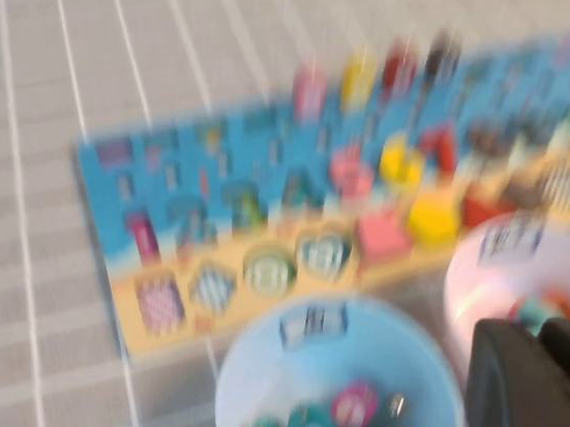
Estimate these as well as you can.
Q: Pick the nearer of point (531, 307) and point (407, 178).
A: Point (531, 307)
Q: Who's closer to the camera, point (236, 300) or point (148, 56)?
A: Point (236, 300)
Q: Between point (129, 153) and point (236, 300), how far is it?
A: 16.5 cm
